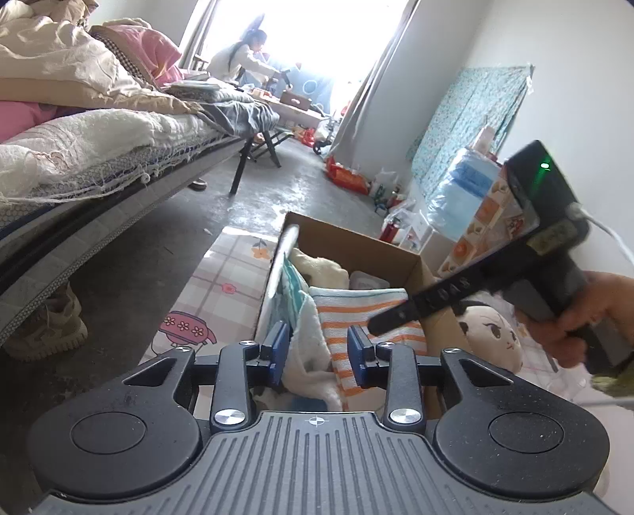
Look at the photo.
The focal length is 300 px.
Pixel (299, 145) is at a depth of 318 cm.
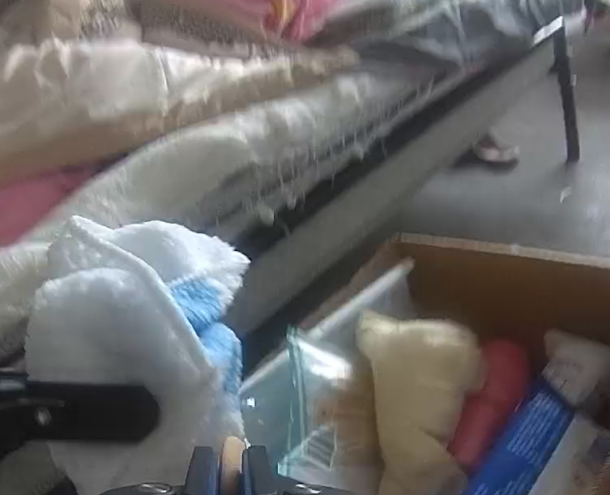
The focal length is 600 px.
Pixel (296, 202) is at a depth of 75 cm.
